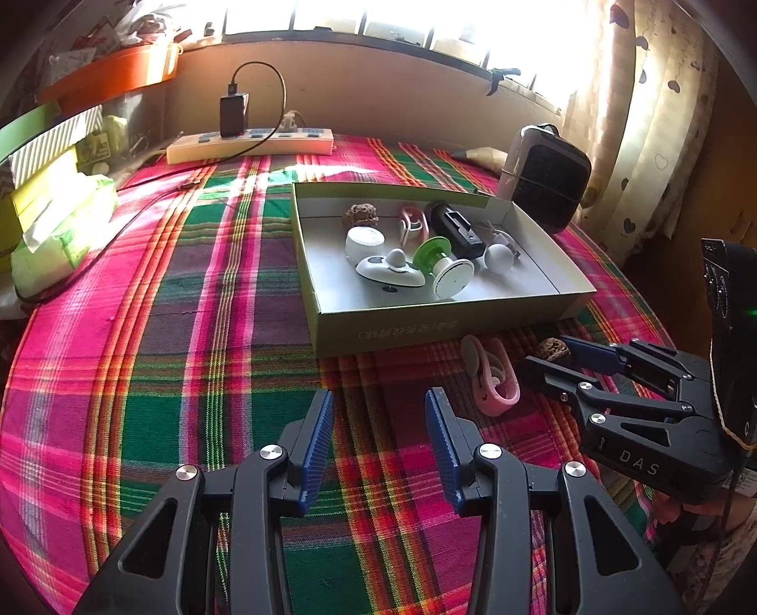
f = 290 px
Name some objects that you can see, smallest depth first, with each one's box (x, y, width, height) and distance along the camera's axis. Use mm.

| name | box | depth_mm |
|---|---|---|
| green cardboard box | [291, 183, 305, 174] | 130 |
| pink plastic clip | [461, 335, 59, 81] | 150 |
| green and white suction cup | [413, 236, 62, 63] | 184 |
| white ball | [484, 244, 31, 31] | 230 |
| black plastic device | [426, 201, 60, 59] | 246 |
| pink plastic clip | [399, 205, 31, 43] | 248 |
| black plastic device | [496, 124, 102, 110] | 283 |
| black power adapter | [220, 84, 28, 54] | 288 |
| white power strip | [167, 128, 167, 36] | 342 |

